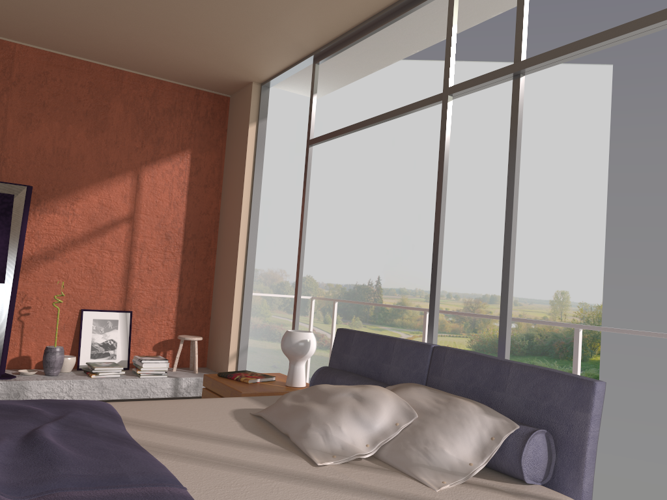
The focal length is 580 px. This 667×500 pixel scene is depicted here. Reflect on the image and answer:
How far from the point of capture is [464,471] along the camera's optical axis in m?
1.95

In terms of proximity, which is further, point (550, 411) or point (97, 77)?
point (97, 77)

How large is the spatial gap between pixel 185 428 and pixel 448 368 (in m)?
1.16

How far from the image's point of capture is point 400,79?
22.8 metres

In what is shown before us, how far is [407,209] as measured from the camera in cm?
2236

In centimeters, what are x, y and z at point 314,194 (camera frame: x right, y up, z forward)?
(-76, 220, 2285)

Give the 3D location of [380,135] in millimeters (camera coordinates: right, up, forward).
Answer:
(1830, 4518, 22701)

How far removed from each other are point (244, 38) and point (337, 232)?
18.0m

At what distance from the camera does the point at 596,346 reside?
21.1 meters

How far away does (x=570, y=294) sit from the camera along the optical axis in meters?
21.4

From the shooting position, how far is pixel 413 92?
22660mm

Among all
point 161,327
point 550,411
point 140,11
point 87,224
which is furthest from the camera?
point 161,327

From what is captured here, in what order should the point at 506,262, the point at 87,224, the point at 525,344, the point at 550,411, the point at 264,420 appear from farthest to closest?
1. the point at 525,344
2. the point at 87,224
3. the point at 506,262
4. the point at 264,420
5. the point at 550,411

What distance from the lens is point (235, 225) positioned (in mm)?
5710

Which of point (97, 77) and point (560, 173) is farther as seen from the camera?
point (560, 173)

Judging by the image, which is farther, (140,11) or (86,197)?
(86,197)

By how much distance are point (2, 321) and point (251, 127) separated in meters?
2.77

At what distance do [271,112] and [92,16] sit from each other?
63.0 feet

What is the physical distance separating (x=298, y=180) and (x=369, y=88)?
4576 mm

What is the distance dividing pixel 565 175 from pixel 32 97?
20.1 meters

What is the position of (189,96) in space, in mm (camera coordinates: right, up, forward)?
(-1485, 1586, 5947)

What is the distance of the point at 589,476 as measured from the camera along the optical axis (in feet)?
6.47

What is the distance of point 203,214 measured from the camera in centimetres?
601
